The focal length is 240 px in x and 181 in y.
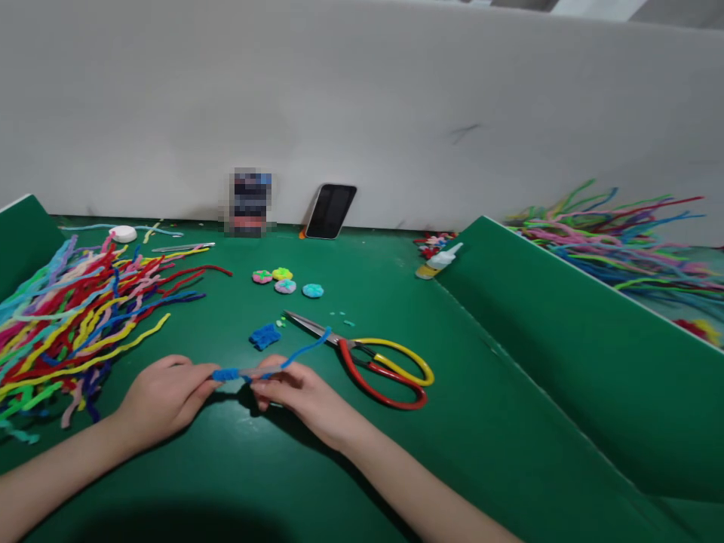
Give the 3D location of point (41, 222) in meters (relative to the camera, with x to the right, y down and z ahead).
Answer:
(-0.416, -0.096, 0.188)

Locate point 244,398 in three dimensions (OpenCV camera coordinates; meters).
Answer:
(-0.113, 0.180, 0.233)

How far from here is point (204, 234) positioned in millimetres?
435

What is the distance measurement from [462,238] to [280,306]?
343 mm

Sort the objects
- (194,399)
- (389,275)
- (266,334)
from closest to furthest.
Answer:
1. (194,399)
2. (266,334)
3. (389,275)

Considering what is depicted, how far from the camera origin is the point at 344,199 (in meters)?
0.525

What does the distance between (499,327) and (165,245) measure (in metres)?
0.568

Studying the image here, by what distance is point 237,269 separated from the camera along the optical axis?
15.21 inches

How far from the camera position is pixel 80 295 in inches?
7.73

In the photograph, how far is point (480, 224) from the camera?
504 mm

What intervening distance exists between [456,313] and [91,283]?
56.7 cm

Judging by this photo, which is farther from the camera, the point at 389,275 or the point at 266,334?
the point at 389,275

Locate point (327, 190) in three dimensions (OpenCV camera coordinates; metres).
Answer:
(-0.062, -0.211, 0.503)

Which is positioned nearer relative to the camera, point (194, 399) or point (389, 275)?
point (194, 399)

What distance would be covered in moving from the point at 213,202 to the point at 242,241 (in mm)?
119

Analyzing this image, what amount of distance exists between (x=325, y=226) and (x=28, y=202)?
0.510 meters

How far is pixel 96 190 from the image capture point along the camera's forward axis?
1.016 ft

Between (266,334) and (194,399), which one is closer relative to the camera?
(194,399)

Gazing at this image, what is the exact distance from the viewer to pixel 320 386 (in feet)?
0.766

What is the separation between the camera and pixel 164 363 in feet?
0.616

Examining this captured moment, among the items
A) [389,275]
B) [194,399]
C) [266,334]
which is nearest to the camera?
[194,399]

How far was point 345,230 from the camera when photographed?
2.092ft

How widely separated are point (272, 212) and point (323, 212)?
10.6 cm
